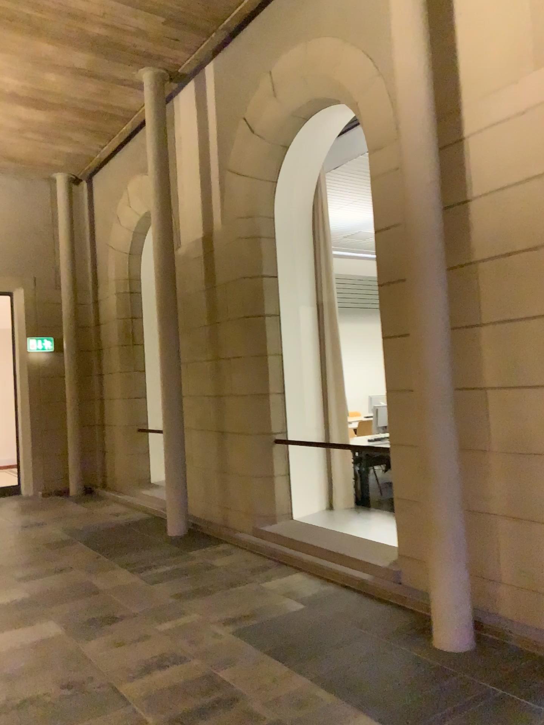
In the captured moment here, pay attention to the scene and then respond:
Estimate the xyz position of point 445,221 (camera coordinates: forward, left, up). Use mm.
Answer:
(3830, -1105, 849)

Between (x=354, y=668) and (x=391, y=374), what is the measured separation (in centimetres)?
193

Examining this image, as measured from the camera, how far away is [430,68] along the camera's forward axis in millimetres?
3346

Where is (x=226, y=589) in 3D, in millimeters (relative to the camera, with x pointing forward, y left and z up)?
(4305, 315, -1673)

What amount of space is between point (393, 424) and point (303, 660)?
67.5 inches

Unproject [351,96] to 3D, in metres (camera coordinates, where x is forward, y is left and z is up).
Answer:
(4.71, -0.63, 2.02)

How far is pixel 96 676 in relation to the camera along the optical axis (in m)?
3.11

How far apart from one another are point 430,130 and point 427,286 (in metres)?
0.86

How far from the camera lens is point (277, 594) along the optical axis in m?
4.12

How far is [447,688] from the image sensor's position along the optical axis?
281cm

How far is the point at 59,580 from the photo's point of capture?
4660 millimetres

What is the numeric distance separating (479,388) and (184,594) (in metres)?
2.45

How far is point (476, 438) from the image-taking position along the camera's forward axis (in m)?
3.74

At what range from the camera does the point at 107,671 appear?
316 cm

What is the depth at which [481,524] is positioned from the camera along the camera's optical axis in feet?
12.2

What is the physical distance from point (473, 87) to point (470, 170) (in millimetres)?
495

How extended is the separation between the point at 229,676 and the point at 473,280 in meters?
2.62

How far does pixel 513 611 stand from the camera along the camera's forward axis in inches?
140

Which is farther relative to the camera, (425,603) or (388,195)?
(388,195)
